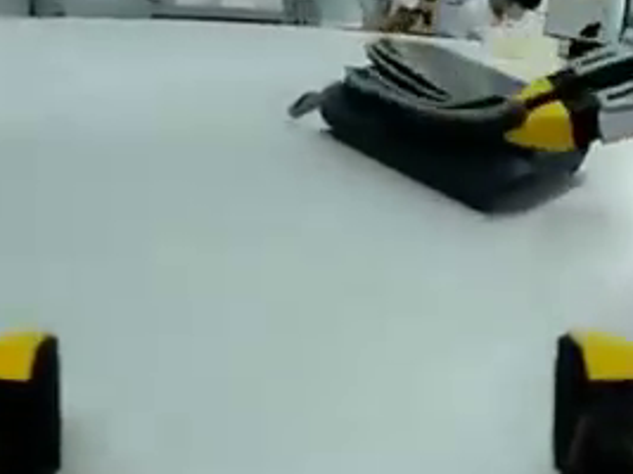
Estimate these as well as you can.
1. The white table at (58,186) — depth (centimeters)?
27.7 cm.
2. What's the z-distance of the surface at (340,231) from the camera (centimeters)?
28.2 cm.
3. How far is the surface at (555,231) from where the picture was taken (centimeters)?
30.6 cm.
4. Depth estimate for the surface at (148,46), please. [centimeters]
76.0 cm.
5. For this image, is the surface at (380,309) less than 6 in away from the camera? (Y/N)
N.
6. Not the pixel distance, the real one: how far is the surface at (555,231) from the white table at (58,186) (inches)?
12.5 in.
